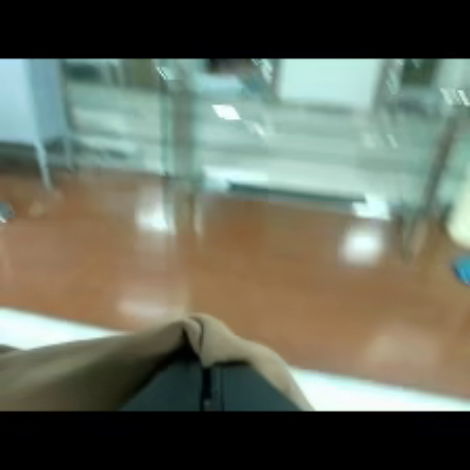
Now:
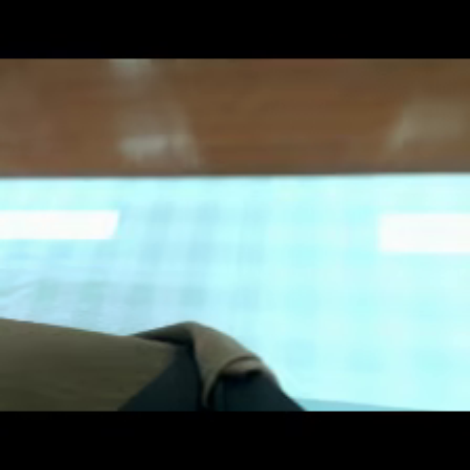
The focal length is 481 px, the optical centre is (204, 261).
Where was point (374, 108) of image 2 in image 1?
[365, 315]
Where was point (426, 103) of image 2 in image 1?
[406, 322]
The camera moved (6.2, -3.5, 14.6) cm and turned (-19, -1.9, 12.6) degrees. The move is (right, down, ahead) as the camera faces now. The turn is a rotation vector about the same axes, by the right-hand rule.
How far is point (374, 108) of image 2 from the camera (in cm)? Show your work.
Same point in image 1: (365, 315)
Lens distortion: small
Corrected for the turn = (365, 315) rotated by (19, 1.9, -12.6) degrees = (378, 114)
Parallax in y = 114 - 108 = 6 px, too small to triangulate
Depth ≈ 70.4 cm
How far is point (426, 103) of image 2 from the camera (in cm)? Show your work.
Same point in image 1: (406, 322)
Lens distortion: small
Corrected for the turn = (406, 322) rotated by (19, 1.9, -12.6) degrees = (422, 112)
Parallax in y = 112 - 103 = 9 px, too small to triangulate
Depth ≈ 69.7 cm
